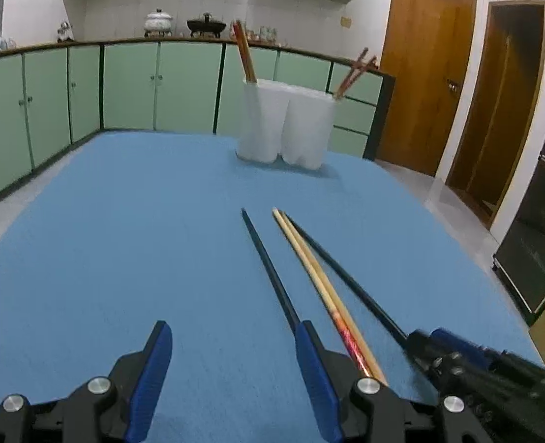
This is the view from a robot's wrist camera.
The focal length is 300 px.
Prompt: How far does the surface at (59, 255) lie from the point of view of this shot? [centimeters]
Response: 21.1

Prompt: Check whether the camera can see a desk.
Response: Yep

Prompt: Quick one: the surface at (280, 40) or the surface at (159, 231), which is farther out from the camera?
Response: surface at (280, 40)

Prompt: What depth does the camera see the chopsticks at (311, 268) at? [centimeters]
Response: 25.9

